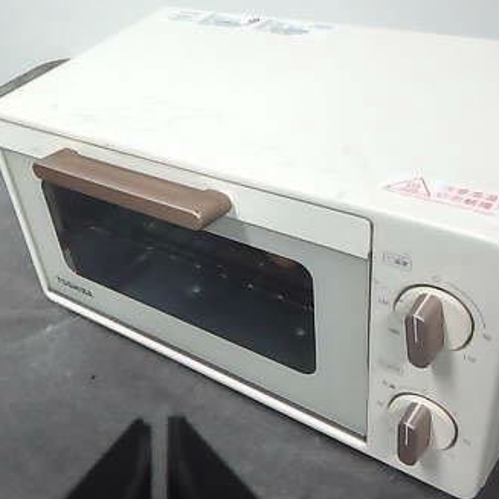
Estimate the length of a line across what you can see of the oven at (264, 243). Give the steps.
Physical span ≈ 26.6 cm
Opposite edges: (203, 371), (369, 29)
Span in the image = √((369 − 203)² + (371 − 29)²) = 380 px
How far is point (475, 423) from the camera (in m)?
0.346
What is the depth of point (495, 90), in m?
0.383
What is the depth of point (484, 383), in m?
0.328
